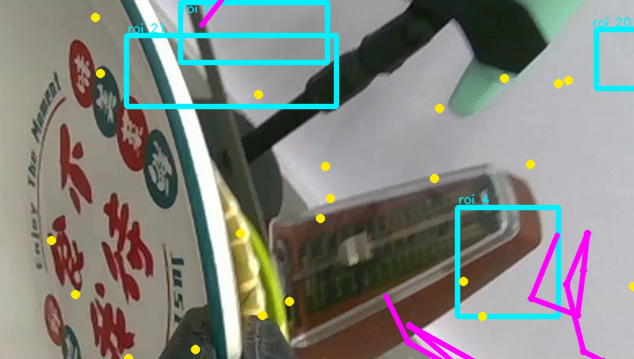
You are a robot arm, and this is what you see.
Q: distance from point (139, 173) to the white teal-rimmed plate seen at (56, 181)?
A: roughly 6.1 cm
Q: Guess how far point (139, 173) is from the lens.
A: roughly 17.1 cm
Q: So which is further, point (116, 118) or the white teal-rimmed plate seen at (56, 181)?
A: the white teal-rimmed plate seen at (56, 181)
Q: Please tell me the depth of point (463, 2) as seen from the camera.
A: roughly 36.2 cm
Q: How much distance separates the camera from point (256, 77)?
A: roughly 55.2 cm
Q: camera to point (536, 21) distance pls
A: roughly 35.6 cm
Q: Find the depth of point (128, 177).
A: roughly 17.6 cm
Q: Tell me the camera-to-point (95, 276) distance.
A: roughly 20.1 cm
